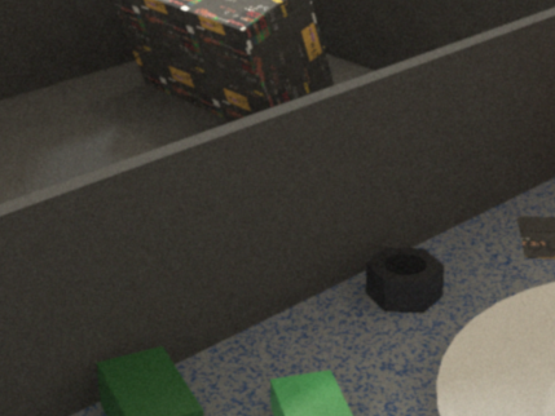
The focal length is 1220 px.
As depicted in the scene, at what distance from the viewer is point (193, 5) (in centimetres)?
87.9

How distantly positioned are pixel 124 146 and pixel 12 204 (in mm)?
346

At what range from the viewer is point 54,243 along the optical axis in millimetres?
565

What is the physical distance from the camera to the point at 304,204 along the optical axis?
673 millimetres

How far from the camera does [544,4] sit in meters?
0.868

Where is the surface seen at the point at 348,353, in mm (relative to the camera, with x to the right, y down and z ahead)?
(38, 78, 651)

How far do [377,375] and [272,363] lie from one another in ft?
0.183

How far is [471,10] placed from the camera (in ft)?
3.021

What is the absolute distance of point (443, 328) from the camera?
67.1 cm

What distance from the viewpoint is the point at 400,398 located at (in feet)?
2.016

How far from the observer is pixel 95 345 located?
0.603 metres

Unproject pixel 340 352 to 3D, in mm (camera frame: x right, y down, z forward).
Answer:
(34, 77, 653)

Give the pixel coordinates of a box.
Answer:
(220,31)

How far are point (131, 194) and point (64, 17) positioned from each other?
0.445 m
